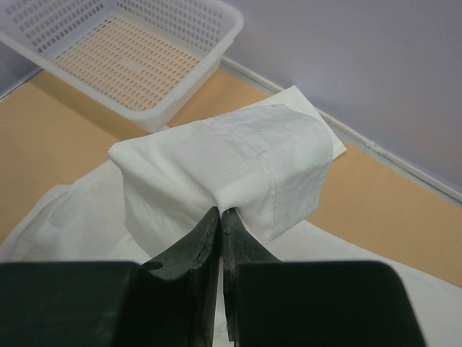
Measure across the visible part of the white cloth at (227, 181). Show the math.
Real span ≈ 14.2 cm
Edge pixels: (126, 206), (331, 157)
Span in the image = √((331 - 126)² + (206 - 157)²) = 211 px
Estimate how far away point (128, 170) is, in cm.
17.1
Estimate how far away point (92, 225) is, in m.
0.398
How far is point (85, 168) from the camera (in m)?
0.441
